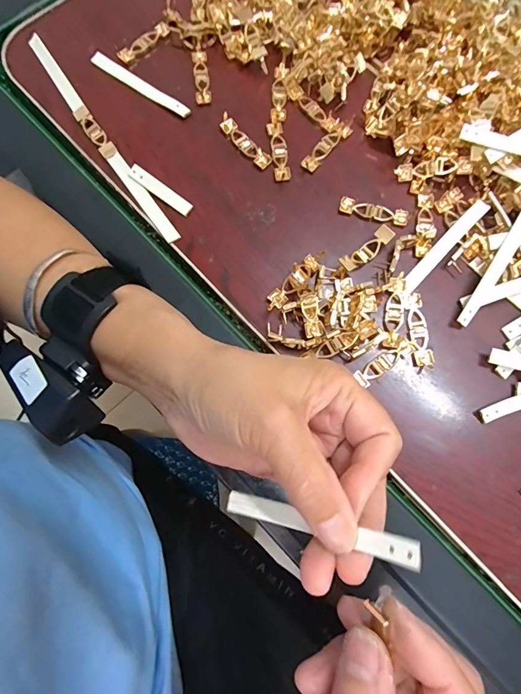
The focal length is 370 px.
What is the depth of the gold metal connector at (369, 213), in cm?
27.7
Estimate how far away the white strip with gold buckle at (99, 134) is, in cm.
28.9
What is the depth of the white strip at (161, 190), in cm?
27.8
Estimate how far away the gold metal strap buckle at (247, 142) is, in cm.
28.8
